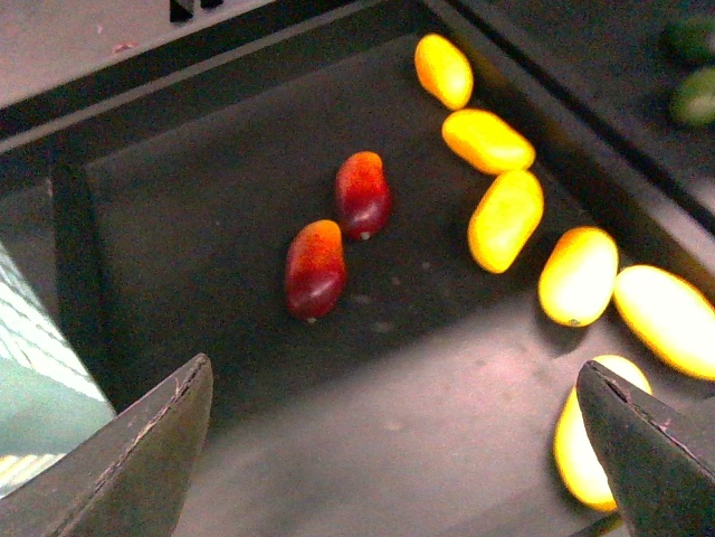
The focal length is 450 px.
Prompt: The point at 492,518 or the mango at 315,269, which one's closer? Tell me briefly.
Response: The point at 492,518 is in front.

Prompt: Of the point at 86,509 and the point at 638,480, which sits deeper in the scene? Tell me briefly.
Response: The point at 638,480, I'd say.

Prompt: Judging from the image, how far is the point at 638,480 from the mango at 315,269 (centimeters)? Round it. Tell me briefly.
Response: It's about 40 cm.

